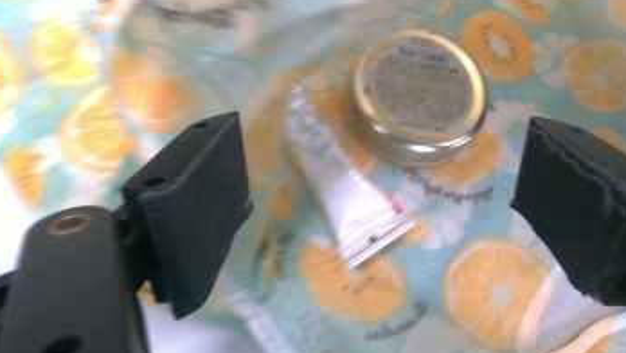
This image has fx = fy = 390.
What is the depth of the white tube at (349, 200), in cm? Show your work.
True span ≈ 7.7 cm
Endpoints: (286, 112), (384, 248)
Span in pixels = sqrt((384 - 286)^2 + (248 - 112)^2) = 168 px
Distance from the camera = focal length * true span / span in pixels = 390 * 7.7 / 168 = 17.9 cm
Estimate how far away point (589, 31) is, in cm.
24.3
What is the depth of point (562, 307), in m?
0.190
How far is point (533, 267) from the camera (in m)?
0.192
